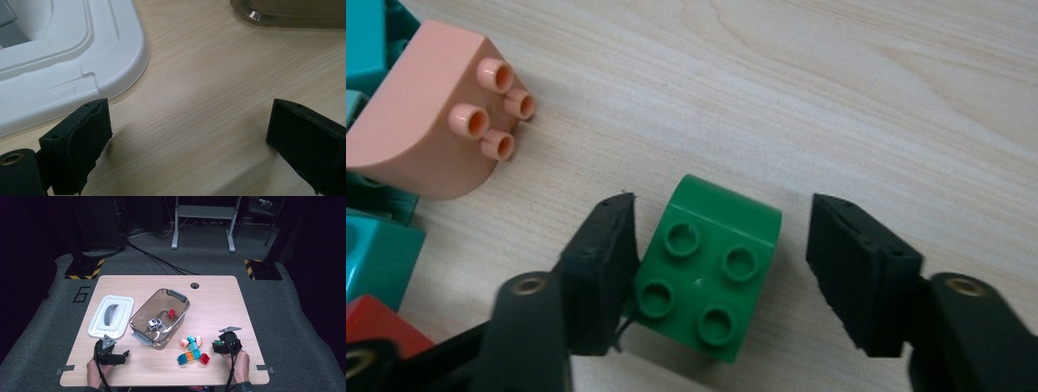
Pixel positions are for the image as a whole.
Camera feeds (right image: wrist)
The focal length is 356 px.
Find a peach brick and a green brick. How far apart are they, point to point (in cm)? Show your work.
Peach brick: at (436, 123), depth ≈ 9.3 cm
Green brick: at (710, 265), depth ≈ 8.2 cm
Offset across the image ≈ 8.0 cm
Depth offset = 9.3 − 8.2 = 1.1 cm
Distance = √(offset across the image² + depth offset²) = √(8.0² + 1.1²) = 8.1 cm
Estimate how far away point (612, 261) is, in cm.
7.1
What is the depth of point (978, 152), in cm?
12.6
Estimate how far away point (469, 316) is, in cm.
10.8
